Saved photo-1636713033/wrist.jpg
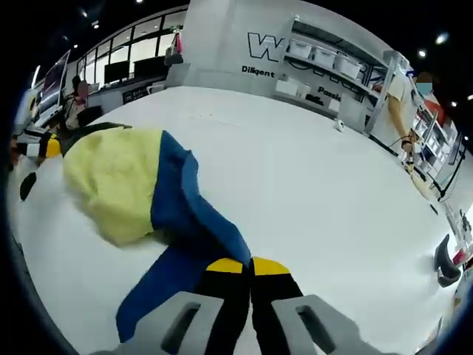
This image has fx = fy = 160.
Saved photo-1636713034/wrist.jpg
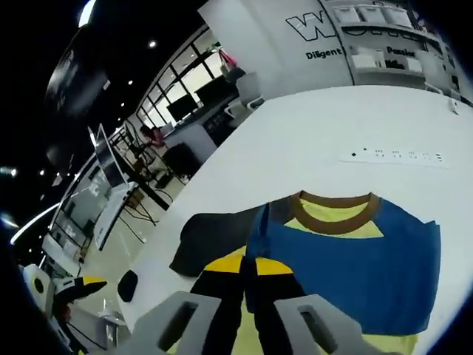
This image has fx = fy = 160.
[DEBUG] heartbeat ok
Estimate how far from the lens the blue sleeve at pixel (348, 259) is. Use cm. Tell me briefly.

It's roughly 14.2 centimetres from the lens.

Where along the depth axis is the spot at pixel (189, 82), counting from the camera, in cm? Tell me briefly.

315.3 centimetres, roughly.

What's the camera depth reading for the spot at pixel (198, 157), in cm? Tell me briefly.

It's 231.7 centimetres away.

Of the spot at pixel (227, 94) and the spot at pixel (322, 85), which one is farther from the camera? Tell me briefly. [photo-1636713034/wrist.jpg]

It's the spot at pixel (227, 94).

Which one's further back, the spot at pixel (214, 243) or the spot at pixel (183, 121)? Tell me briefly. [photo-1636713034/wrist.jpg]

The spot at pixel (183, 121) sits farther back.

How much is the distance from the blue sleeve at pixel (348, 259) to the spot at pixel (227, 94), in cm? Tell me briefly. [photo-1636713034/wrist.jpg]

Looks like 280.2 centimetres.

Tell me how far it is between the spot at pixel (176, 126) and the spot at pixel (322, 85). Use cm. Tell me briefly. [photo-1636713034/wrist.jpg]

My estimate is 247.6 centimetres.

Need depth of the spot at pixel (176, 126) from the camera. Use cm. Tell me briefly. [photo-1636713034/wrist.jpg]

That's 243.1 centimetres.

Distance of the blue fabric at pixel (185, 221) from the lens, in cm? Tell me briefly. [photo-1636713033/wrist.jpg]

13.2 centimetres.

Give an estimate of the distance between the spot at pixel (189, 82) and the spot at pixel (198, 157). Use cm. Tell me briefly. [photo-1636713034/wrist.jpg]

Estimated: 244.5 centimetres.

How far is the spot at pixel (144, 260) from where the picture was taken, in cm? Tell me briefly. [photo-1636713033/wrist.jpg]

The depth is 12.1 centimetres.

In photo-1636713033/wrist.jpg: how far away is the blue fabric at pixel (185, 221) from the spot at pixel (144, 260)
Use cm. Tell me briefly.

I get 6.7 centimetres.

